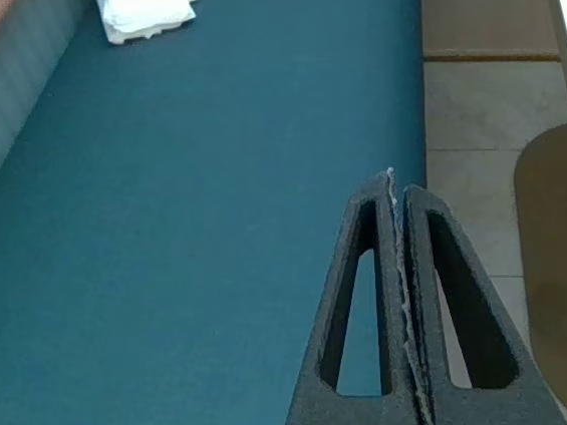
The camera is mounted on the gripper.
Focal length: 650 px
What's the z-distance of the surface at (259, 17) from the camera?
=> 100.0 cm.
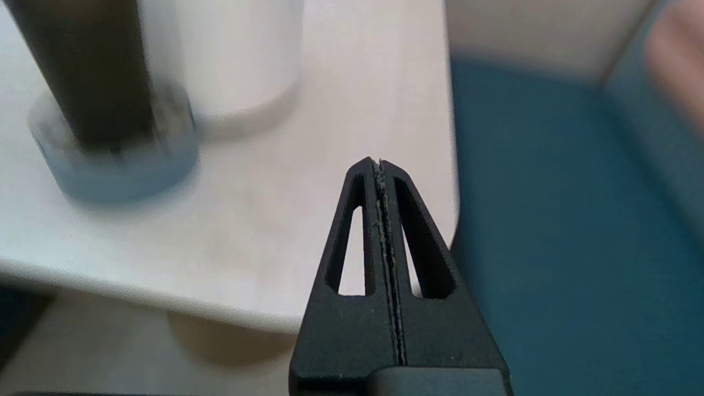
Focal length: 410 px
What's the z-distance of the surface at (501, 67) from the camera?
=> 129.5 cm.
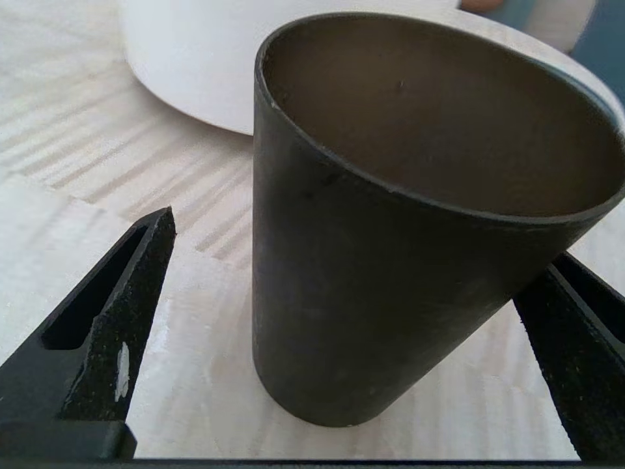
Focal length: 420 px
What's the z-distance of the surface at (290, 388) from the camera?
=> 14.7 cm.
